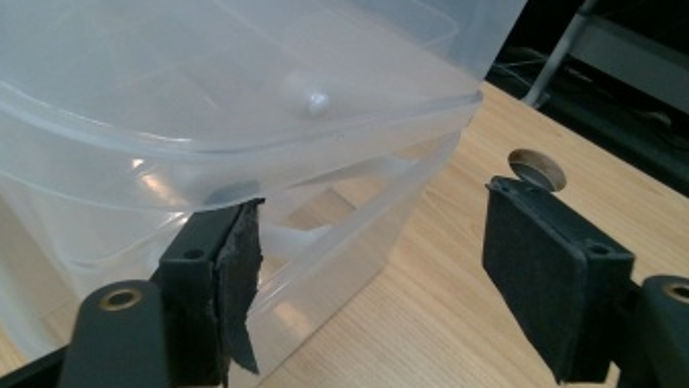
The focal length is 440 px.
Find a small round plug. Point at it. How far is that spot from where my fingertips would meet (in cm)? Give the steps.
Where the fingertips would meet: pixel (370, 203), depth ≈ 11.2 cm
Small round plug: pixel (537, 170), depth ≈ 37.0 cm
Ahead = object depth - fingertip depth = 37.0 - 11.2 = 25.8 cm
Right of the fingertips ≈ 16.0 cm
Down from the fingertips ≈ -1.2 cm
Distance = sqrt(ahead^2 + right^2 + down^2) = sqrt(25.8^2 + 16.0^2 + (-1.2)^2) = 30.4 cm
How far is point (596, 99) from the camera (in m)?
1.785
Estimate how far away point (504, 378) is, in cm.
23.3
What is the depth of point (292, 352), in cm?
22.1
